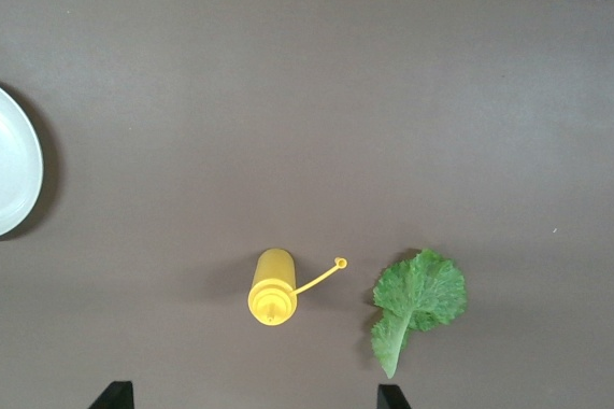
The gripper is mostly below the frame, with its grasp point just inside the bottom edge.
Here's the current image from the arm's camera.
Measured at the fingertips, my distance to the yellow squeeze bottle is 0.228 meters.
